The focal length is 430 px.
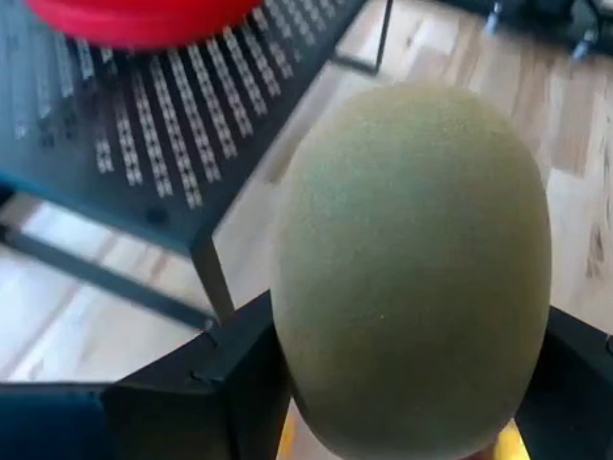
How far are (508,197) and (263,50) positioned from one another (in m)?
0.225

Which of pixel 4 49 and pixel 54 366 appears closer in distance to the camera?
pixel 4 49

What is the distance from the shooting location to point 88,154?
21.4 cm

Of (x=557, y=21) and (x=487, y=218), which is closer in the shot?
(x=487, y=218)

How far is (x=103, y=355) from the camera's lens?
11.86 inches

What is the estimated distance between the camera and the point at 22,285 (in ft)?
1.073

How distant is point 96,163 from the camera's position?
211mm

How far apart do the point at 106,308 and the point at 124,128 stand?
0.497 ft

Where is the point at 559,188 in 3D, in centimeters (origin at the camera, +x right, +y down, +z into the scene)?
(23.8, -3.9, 37.4)

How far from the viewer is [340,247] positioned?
0.220 feet

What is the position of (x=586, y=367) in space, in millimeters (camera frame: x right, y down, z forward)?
(43, 21, 61)

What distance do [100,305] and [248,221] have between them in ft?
0.401

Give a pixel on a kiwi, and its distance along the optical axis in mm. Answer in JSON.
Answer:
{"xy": [411, 267], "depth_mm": 63}

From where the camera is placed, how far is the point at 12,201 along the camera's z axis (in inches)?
14.30

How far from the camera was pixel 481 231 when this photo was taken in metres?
0.061

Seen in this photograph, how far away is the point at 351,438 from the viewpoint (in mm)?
74

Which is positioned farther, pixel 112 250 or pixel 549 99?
pixel 549 99

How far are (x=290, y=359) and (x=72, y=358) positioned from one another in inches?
11.04
